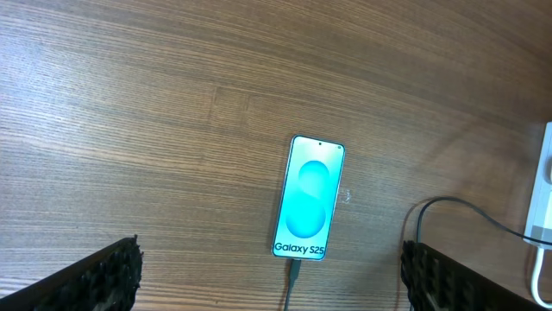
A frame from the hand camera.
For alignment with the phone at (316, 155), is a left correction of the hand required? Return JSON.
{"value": false}
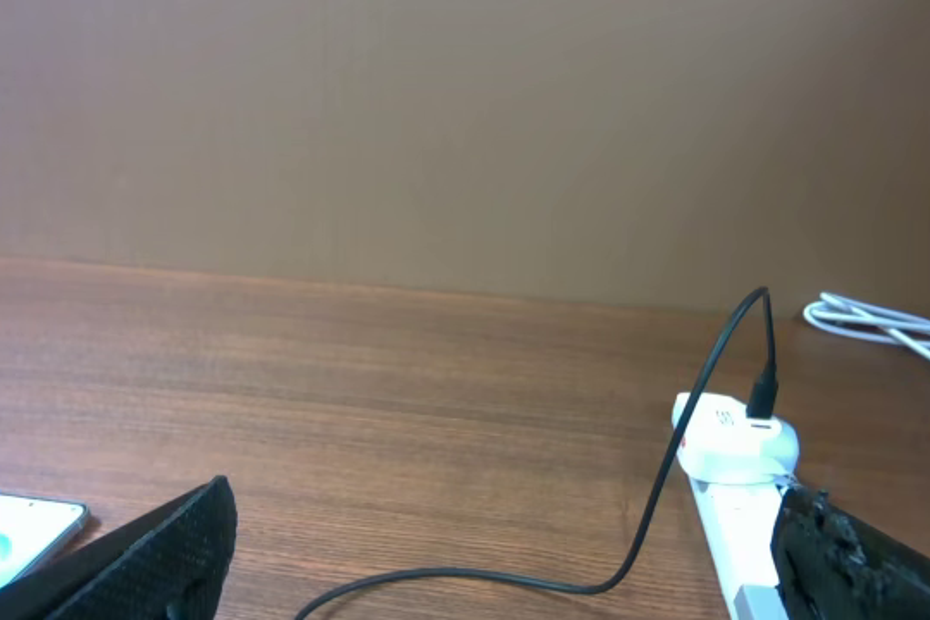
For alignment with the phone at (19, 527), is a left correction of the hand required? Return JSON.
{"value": true}
